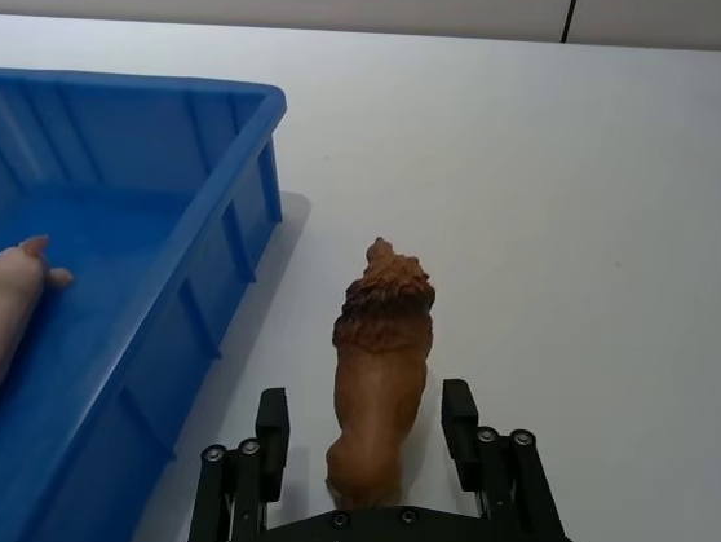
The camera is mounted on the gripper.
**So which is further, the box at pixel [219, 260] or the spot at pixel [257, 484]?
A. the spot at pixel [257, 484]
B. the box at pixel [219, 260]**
B

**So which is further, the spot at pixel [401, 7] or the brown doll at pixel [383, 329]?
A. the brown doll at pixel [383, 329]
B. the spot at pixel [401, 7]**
B

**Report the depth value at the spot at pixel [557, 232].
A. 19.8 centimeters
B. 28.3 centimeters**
B

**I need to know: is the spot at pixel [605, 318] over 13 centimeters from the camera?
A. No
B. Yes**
B

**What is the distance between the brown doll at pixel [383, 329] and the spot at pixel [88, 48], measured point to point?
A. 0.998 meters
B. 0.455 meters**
B

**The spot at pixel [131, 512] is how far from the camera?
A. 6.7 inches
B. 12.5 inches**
A

